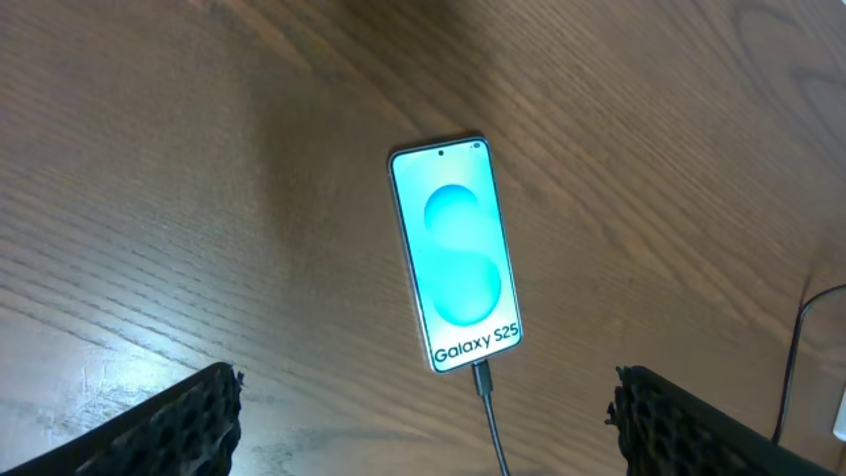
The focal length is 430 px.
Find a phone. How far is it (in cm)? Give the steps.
Location: (442, 172)
Edges: (436, 143), (479, 359)
Span in pixels = sqrt((479 - 436)^2 + (359 - 143)^2) = 220 px
Real span: about 14.5 cm
Distance from the camera = focal length * real span / span in pixels = 430 * 14.5 / 220 = 28.3 cm
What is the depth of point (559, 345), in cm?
32.6
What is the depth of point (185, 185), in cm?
22.6
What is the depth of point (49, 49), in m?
0.201
